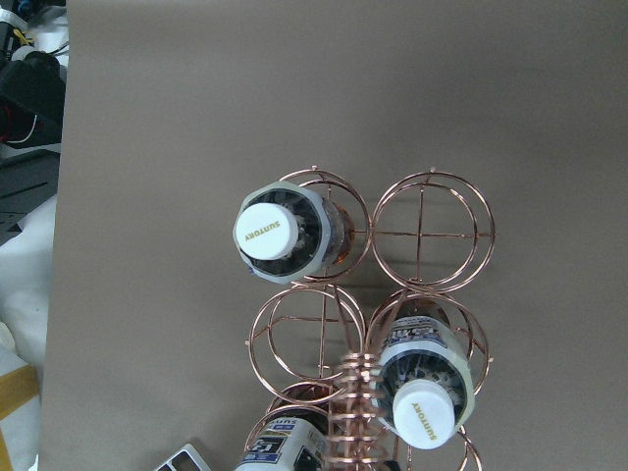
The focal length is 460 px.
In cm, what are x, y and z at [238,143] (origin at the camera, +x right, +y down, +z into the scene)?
(-8.1, -10.2, 49.2)

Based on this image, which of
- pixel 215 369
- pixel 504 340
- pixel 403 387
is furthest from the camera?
pixel 215 369

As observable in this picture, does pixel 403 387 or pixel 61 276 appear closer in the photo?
pixel 403 387

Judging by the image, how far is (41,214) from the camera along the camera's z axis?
61.3 centimetres

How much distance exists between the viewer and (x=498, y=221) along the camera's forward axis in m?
0.467

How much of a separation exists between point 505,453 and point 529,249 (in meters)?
0.210

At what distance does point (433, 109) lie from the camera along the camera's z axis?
1.550ft

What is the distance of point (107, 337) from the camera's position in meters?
0.507

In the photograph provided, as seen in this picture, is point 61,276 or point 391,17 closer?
point 391,17

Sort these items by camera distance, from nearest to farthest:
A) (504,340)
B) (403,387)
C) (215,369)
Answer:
(403,387) → (504,340) → (215,369)

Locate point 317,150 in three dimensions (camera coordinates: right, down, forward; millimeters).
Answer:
(3, -93, 484)

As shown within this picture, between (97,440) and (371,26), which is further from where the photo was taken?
(97,440)

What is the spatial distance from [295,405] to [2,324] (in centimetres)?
44.8

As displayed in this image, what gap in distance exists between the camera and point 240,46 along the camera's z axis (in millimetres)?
491

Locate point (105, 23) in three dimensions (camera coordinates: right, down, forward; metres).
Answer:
(-0.231, -0.238, 0.503)

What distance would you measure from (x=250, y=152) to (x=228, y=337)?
0.201 meters

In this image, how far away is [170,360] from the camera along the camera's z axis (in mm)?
501

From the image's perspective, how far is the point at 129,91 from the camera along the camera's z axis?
50.3cm

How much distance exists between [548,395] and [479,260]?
0.153m

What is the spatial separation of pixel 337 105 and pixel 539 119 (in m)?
0.206

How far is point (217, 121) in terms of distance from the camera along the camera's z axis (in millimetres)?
494

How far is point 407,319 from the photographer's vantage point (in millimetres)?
354

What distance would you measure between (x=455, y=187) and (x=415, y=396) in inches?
10.47
